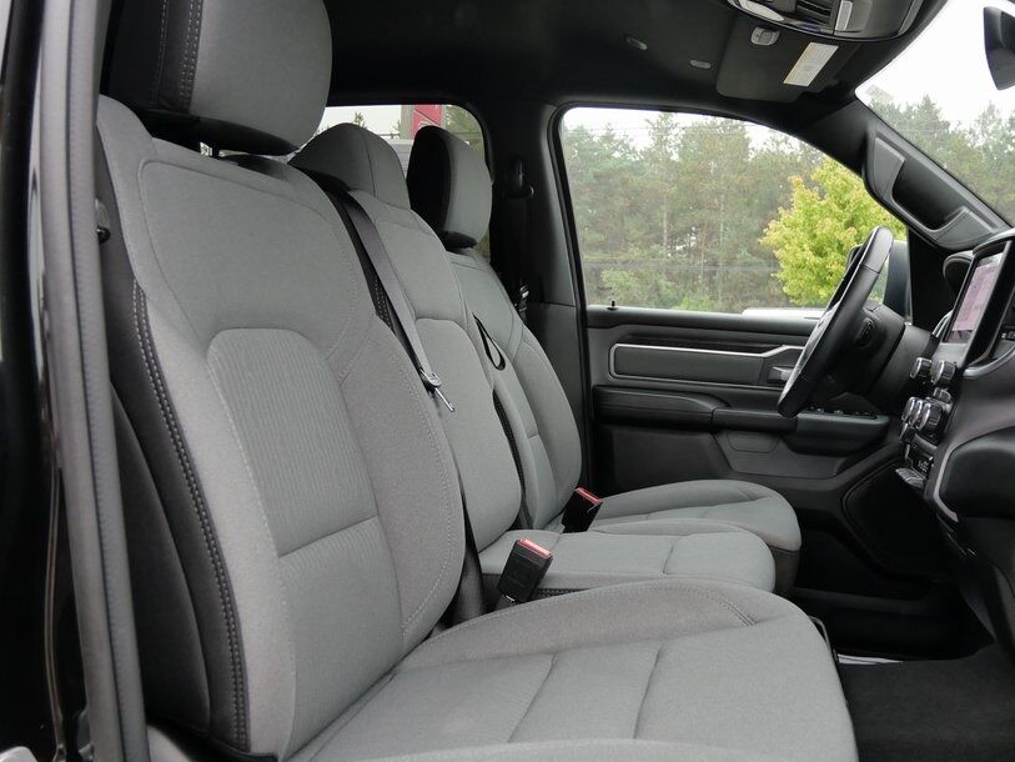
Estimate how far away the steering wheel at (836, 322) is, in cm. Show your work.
Endpoints: (890, 230), (790, 417)
Actual span ≈ 38.9 cm
Span in the image = √((890 − 790)² + (417 − 230)²) = 212 px
Focal length ≈ 890 px
Depth = focal length × actual span ÷ span in the image = 890 × 38.9 ÷ 212 = 163.3 cm
